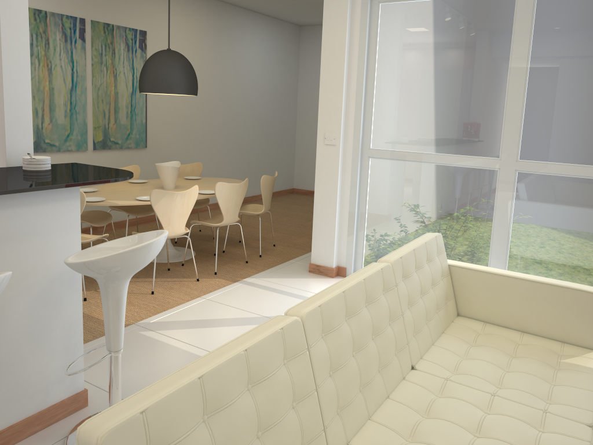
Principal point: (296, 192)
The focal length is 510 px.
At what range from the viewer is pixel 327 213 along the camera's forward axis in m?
4.97

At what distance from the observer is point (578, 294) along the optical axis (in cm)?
265

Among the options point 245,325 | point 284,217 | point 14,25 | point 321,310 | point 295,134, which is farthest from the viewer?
point 295,134

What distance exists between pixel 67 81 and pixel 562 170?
507 centimetres

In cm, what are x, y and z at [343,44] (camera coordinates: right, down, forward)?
(43, -134, 468)

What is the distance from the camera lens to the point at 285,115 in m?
9.60

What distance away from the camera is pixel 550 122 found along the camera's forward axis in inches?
157

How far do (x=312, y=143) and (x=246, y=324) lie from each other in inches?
249

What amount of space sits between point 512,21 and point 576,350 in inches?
103

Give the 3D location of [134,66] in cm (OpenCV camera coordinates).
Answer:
(-206, -160, 651)

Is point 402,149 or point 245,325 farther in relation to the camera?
point 402,149

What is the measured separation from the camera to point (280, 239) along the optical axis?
21.2ft

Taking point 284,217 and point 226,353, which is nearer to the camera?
point 226,353

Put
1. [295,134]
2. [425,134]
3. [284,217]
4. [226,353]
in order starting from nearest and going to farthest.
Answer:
[226,353] → [425,134] → [284,217] → [295,134]

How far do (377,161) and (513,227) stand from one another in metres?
1.31

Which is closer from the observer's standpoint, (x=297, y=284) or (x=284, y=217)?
(x=297, y=284)

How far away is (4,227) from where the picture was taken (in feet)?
7.32

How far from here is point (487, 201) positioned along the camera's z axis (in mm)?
4312

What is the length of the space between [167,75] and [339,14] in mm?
1757

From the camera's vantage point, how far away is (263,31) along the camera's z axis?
8729 millimetres

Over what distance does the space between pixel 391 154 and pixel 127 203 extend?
7.89 feet

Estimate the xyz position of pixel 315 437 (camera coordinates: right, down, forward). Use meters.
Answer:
(0.06, 0.78, 1.63)

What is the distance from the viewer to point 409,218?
4694 millimetres
